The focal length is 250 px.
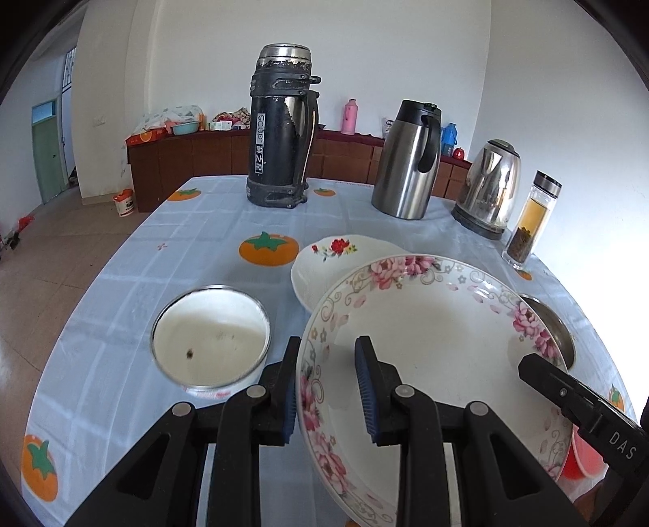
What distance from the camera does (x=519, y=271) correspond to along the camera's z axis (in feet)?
1.386

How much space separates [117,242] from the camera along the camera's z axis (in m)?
1.626

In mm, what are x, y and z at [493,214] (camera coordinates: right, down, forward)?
(408, -159, 499)

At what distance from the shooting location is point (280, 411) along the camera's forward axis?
7.0cm

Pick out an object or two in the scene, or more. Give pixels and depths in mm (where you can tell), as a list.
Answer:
- electric kettle [487,190]: 484 mm
- white enamel bowl [211,337]: 223 mm
- table [211,227]: 389 mm
- glass tea bottle [531,219]
- steel jug [406,162]: 440 mm
- black thermos [280,129]: 378 mm

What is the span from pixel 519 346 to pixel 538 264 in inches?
21.27

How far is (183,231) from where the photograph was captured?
37.1 centimetres

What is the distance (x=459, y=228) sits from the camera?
1.723 feet

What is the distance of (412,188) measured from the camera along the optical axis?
46.7 cm

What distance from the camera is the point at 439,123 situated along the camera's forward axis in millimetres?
349

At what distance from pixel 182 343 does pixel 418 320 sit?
205 millimetres

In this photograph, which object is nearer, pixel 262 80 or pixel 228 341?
pixel 228 341

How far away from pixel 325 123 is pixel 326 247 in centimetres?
226.9

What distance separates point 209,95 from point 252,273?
255.7cm

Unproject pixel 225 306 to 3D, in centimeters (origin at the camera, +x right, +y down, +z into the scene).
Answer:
(-9.5, 2.6, 21.8)

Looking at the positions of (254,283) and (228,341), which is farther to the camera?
(254,283)

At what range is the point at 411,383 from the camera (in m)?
0.135

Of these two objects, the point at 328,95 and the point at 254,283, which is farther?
the point at 328,95
